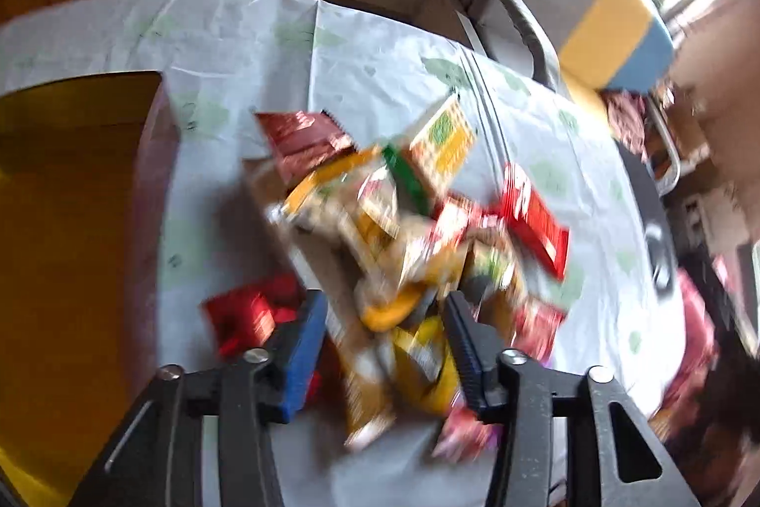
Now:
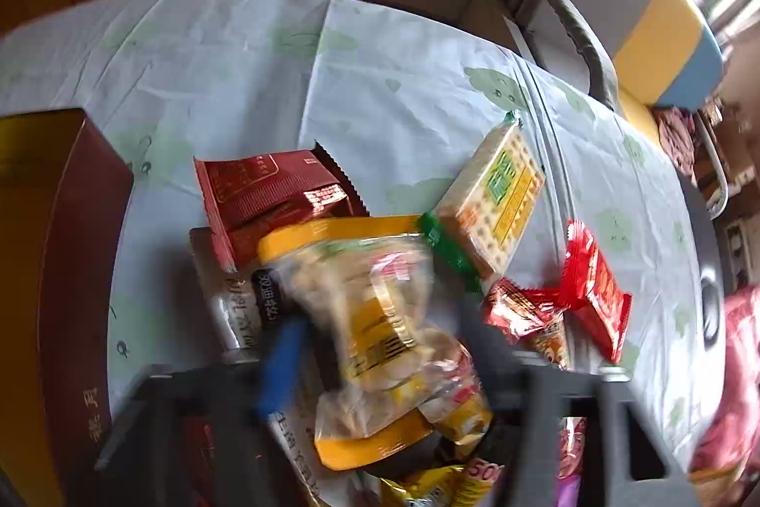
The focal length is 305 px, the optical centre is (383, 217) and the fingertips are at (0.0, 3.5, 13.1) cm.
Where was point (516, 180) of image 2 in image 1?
[454, 132]
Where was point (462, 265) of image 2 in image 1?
[415, 185]
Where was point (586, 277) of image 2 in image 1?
[521, 204]
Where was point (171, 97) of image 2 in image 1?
[204, 76]
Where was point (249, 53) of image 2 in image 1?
[260, 45]
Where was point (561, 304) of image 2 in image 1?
[502, 220]
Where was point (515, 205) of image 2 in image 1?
[452, 149]
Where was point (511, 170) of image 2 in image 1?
[449, 125]
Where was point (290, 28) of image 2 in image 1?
[289, 27]
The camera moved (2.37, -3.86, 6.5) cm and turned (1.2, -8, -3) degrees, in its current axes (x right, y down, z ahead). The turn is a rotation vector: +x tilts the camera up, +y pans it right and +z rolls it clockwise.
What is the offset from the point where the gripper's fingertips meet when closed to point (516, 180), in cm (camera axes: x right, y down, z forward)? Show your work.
Same point in image 1: (454, 132)
Lens distortion: small
Corrected for the turn = (454, 132) rotated by (-1.2, 8, 3) degrees = (505, 140)
Disparity in y = 140 - 180 = -40 px
Pixels from centre = 140 - 217 = -77 px
Depth = (focal length * move down - pixels from centre * move ahead) / disparity = (305 * (-3.86) - (-77) * 6.5) / (-40) = (-1177.3 - (-500.5)) / (-40) = -676.8 / (-40) = 16.9 cm
Right of the camera: about 8.0 cm
Down from the camera: about -2.2 cm
From the fingertips = (right, down, depth) - fingertips = (8.0, -2.2, 16.9) - (0.0, 3.5, 13.1) = (8.0, -5.7, 3.8) cm
Between the fingers? no
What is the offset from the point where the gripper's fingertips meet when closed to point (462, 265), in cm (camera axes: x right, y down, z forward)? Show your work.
Same point in image 1: (415, 185)
Lens distortion: small
Corrected for the turn = (415, 185) rotated by (-1.2, 8, 3) degrees = (460, 194)
Disparity in y = 194 - 265 = -71 px
Pixels from centre = 194 - 217 = -23 px
Depth = (focal length * move down - pixels from centre * move ahead) / disparity = (305 * (-3.86) - (-23) * 6.5) / (-71) = (-1177.3 - (-149.5)) / (-71) = -1027.8 / (-71) = 14.5 cm
Right of the camera: about 3.9 cm
Down from the camera: about 2.4 cm
From the fingertips = (right, down, depth) - fingertips = (3.9, 2.4, 14.5) - (0.0, 3.5, 13.1) = (3.9, -1.1, 1.4) cm
Between the fingers? no
